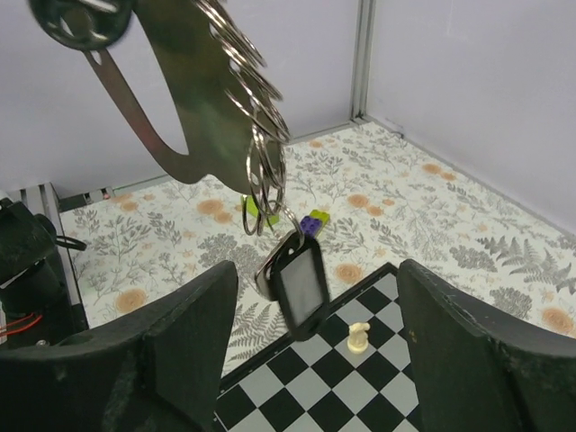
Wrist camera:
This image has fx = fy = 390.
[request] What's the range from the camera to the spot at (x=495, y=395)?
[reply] From where the picture was taken, the spot at (x=495, y=395) is about 6.4 cm away.
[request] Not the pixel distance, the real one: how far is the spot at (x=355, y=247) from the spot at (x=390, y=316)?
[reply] Straight-line distance, the spot at (x=355, y=247) to the spot at (x=390, y=316): 15.2 cm.
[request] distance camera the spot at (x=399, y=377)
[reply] The distance from the camera to the spot at (x=399, y=377) is 41.6 cm.
